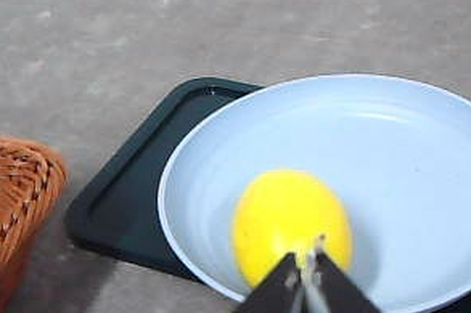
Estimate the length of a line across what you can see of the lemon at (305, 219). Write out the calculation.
Real span ≈ 5.5 cm
Endpoints: (231, 234), (347, 212)
Span in the image = √((347 - 231)² + (234 - 212)²) = 118 px
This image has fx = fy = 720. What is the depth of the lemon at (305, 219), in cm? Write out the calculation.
Depth = focal length · real span / span in the image = 720 · 5.5 / 118 = 33.6 cm
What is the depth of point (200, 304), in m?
0.372
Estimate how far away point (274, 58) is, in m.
0.552
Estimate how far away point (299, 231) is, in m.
0.326
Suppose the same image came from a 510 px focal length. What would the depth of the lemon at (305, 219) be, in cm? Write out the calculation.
Depth = focal length · real span / span in the image = 510 · 5.5 / 118 = 23.8 cm
